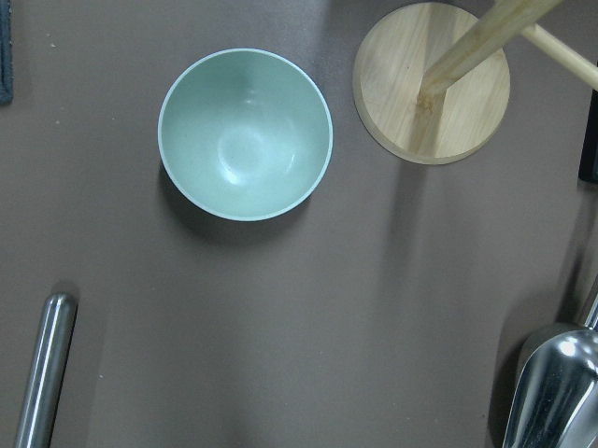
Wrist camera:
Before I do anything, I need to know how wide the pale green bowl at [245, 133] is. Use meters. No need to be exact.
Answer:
0.13 m
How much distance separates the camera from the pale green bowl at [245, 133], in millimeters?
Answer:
379 mm
